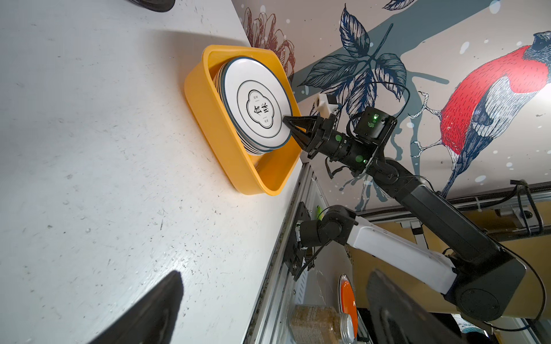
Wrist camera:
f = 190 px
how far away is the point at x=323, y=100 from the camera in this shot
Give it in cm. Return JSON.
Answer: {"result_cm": 45.6}
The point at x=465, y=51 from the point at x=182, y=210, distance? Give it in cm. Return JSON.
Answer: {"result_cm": 70.7}
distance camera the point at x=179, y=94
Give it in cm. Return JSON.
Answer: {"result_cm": 30.4}
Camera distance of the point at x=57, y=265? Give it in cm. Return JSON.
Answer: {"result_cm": 15.7}
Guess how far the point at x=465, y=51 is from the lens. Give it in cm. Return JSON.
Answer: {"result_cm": 47.4}
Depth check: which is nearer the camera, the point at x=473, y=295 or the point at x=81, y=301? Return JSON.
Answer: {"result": "point at x=81, y=301"}
